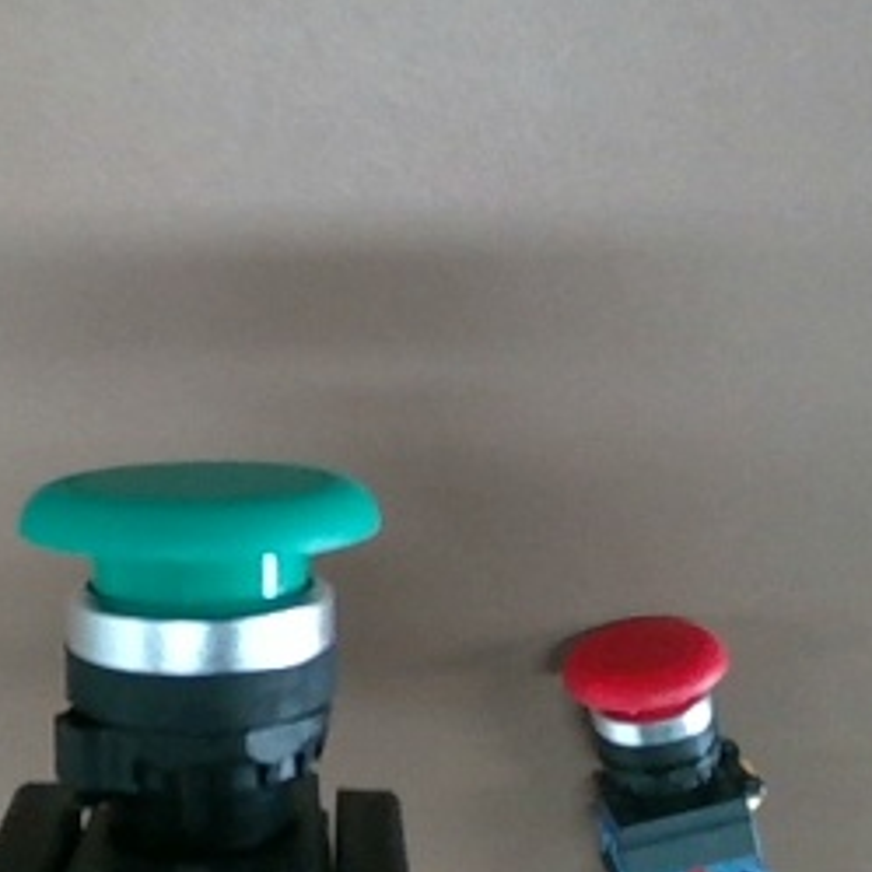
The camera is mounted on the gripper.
Operator: If a robot mixed up left and right and fetched what it thought was the right one of the green-capped button at column 190, row 541 and the red-capped button at column 639, row 670 in this image, which would it bring, the green-capped button at column 190, row 541 or the red-capped button at column 639, row 670?
Robot: the green-capped button
Operator: One statement says the green-capped button at column 190, row 541 is right of the image centre; another says it is left. Which should be accepted, the first or the second?
Robot: the second
